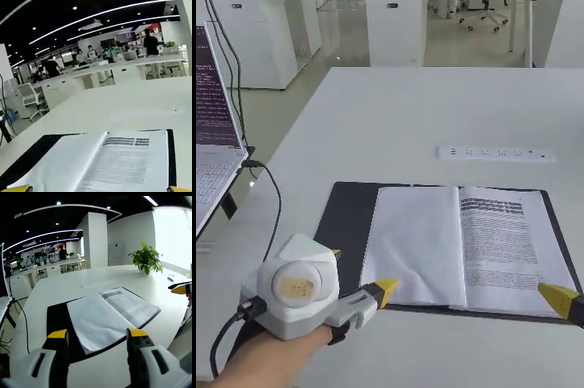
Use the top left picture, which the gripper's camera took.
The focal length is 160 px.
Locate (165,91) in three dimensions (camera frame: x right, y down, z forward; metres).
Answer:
(0.368, -0.038, 0.768)

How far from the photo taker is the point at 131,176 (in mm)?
269

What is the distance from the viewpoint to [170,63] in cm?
383.1

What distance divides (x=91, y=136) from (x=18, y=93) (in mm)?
3407

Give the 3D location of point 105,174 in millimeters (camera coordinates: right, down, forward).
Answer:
(21, 164, 296)

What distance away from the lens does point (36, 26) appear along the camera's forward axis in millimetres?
4422

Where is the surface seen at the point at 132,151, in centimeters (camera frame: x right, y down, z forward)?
(9.0, 13.3, 35.0)

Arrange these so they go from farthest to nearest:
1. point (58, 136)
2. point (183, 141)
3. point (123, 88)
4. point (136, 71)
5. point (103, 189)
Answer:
point (136, 71)
point (123, 88)
point (58, 136)
point (183, 141)
point (103, 189)

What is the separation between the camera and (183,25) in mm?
2444

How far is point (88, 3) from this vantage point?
4.155m

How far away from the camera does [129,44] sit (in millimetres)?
5002

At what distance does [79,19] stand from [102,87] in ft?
15.517

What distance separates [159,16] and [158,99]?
6.619 metres

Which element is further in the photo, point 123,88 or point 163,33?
point 163,33

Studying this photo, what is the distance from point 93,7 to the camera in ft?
14.801

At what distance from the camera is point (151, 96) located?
2.400 feet

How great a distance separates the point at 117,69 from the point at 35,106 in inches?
78.68

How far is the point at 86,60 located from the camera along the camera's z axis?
5.889m

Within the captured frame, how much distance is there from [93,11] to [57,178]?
17.842ft

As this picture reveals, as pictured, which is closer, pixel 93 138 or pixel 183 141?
pixel 183 141

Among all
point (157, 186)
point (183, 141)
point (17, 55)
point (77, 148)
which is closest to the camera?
point (157, 186)

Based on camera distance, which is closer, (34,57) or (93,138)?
(93,138)

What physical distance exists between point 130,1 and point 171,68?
103.42 inches
